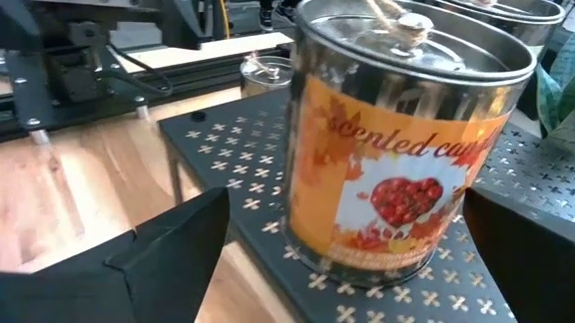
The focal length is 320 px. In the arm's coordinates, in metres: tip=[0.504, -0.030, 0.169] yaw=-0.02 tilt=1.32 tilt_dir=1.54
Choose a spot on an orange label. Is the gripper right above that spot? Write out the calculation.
Orange label: at (397, 154)
Spot straight below the gripper: (353, 198)
Error right in the picture: about 0.008 m
Error up in the picture: about -0.009 m, after correcting for the viewing angle (in raw pixels, the point is above the landing spot)
Picture right, in the arm's axes = (cos(yaw), sin(yaw)) = (cos(-0.02), sin(-0.02)) = (1.000, -0.020)
Picture up, in the arm's axes = (-sin(yaw), cos(yaw)) = (0.020, 1.000)
Move = error right * picture right + error up * picture up = 0.008 * (1.000, -0.020) + (-0.009) * (0.020, 1.000) = (0.008, -0.009) m
Target = tip + move = (0.504, -0.030) + (0.008, -0.009) = (0.512, -0.039) m
Length of the move = sqrt(0.008^2 + (-0.009)^2) = 0.012 m
Lined up (within 0.02 m)? 0.012 < 0.02, so yes
